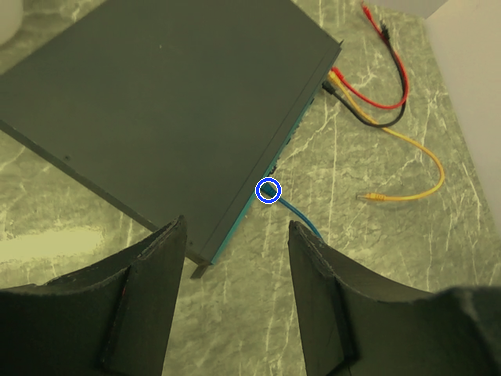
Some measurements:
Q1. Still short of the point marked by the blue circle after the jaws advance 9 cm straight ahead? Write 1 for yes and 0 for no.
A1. 1

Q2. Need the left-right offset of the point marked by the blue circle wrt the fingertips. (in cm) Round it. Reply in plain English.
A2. Relative to the jaws, the side-to-side position of the point marked by the blue circle is 3 cm to the right.

